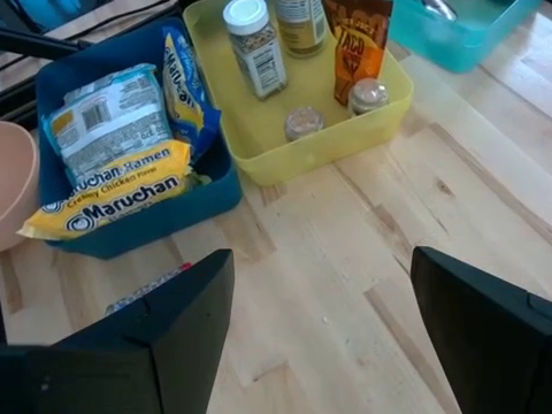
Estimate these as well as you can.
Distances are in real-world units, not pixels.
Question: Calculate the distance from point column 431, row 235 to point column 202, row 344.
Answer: 12.3 inches

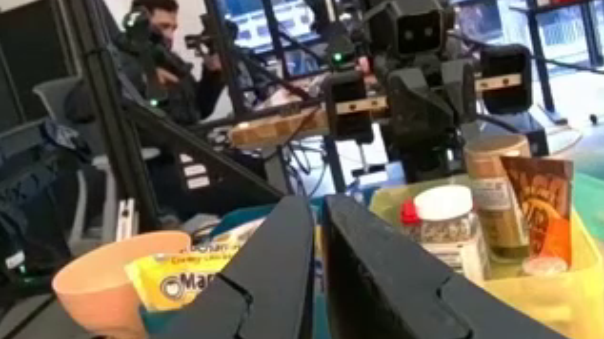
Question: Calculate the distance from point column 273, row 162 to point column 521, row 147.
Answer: 51.6 inches

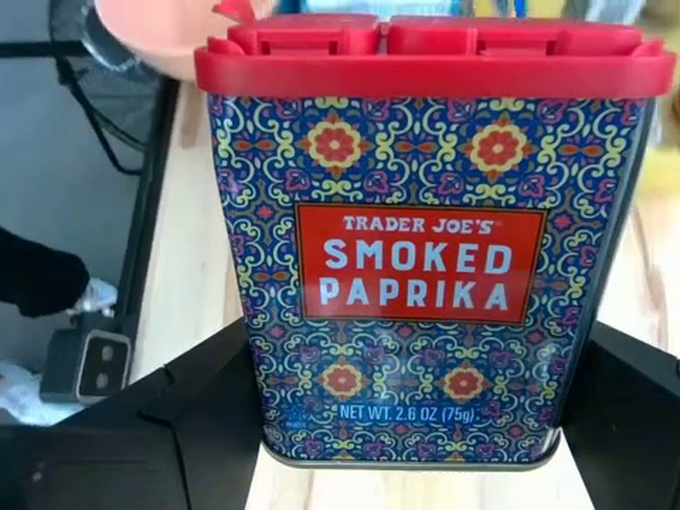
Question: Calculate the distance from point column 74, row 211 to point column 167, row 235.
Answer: 45.6 inches

